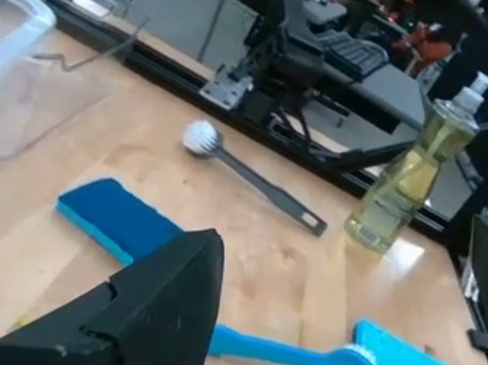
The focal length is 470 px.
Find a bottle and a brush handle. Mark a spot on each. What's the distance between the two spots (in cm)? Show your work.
Bottle: pixel (387, 207), depth ≈ 55.2 cm
Brush handle: pixel (284, 200), depth ≈ 55.1 cm
Offset across the image ≈ 12.1 cm
Depth offset = 55.2 - 55.1 = 0.1 cm
Total distance = sqrt(offset across the image^2 + depth offset^2) = sqrt(12.1^2 + 0.1^2) = 12.1 cm
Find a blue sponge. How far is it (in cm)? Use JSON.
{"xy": [126, 226], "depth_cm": 37.8}
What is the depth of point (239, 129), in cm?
68.1
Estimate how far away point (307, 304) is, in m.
0.438
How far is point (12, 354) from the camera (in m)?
0.041
